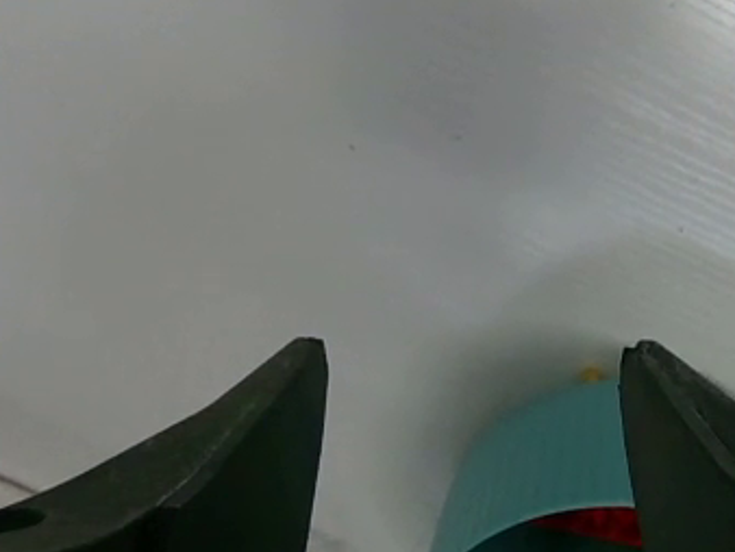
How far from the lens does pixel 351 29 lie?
311 mm

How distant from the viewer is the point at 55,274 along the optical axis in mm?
389

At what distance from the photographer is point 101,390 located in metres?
0.410

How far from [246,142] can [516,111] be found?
4.17 inches

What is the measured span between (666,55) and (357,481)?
23.0cm

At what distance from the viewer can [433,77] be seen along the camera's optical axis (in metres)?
0.311

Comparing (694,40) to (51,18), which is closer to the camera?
(694,40)

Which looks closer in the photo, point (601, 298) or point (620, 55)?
point (620, 55)

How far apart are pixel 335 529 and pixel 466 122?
207 millimetres

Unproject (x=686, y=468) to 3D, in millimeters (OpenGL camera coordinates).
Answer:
(38, -23, -99)

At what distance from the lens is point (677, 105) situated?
292 mm

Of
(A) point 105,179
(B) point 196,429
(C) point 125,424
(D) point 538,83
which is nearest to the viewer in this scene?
(B) point 196,429

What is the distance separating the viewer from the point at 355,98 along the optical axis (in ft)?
1.057

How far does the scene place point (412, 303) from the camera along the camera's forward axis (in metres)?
0.352

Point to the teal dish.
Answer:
[505,550]

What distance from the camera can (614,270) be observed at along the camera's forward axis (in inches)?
12.74

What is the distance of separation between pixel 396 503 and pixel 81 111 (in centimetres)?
21.5

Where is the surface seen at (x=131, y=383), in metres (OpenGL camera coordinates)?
(-0.104, -0.048, -0.405)
